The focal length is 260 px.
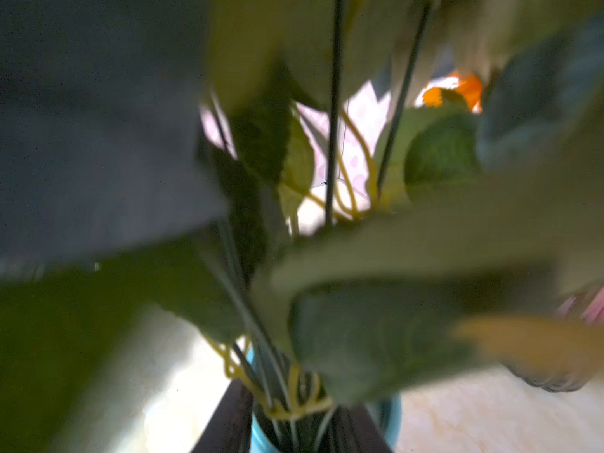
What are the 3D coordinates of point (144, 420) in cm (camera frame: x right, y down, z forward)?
(-17.7, 20.3, 28.1)

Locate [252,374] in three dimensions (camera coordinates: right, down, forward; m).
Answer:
(-0.016, 0.046, 0.086)

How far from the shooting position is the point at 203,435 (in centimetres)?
6.2

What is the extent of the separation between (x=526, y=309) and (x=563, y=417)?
422 millimetres

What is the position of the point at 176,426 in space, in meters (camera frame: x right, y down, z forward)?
(-0.139, 0.207, 0.280)

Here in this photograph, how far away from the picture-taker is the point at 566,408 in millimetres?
319

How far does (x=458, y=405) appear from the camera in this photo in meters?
0.313

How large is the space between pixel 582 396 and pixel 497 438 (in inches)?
5.32

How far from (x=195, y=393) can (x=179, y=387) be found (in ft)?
0.073

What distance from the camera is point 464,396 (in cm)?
32.2

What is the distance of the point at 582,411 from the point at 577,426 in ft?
0.079

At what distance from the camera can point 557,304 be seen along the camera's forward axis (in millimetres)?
39

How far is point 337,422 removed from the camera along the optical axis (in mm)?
75

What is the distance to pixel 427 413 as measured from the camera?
30.5 cm

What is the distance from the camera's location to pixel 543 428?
300mm

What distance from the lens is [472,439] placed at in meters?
0.288

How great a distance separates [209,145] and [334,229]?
0.099 feet
